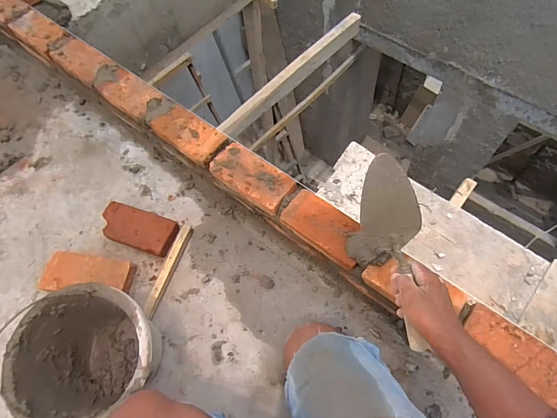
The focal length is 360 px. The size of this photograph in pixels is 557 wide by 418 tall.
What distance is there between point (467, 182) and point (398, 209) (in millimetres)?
1156

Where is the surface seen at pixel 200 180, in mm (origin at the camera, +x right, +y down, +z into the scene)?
(-205, -76, 986)

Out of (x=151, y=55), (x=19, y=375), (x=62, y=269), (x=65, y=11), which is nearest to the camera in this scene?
(x=19, y=375)

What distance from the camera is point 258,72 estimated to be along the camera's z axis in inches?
97.93

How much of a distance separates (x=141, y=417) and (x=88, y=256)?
18.67 inches

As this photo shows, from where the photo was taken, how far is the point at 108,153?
3.451 ft

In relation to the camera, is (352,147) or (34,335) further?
(352,147)

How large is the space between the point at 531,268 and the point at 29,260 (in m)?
1.581

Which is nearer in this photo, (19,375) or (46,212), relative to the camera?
(19,375)

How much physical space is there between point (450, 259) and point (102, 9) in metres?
1.630

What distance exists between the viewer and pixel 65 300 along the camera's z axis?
0.698 m

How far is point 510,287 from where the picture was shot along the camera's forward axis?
48.65 inches

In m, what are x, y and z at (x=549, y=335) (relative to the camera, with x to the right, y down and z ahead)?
(0.916, 0.426, 1.135)

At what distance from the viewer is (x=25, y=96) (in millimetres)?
1169

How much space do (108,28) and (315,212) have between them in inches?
50.68

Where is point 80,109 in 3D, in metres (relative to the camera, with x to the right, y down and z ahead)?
(-0.581, -0.294, 1.131)

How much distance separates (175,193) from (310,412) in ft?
2.093

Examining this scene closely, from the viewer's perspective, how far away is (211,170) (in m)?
0.839

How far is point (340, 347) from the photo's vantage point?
0.611 metres

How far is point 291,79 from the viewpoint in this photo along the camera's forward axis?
189.1 centimetres

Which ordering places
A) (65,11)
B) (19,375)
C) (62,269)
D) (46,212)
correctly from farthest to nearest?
(65,11) → (46,212) → (62,269) → (19,375)

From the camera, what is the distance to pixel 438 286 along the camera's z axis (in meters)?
0.479

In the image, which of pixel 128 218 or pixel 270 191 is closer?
pixel 270 191
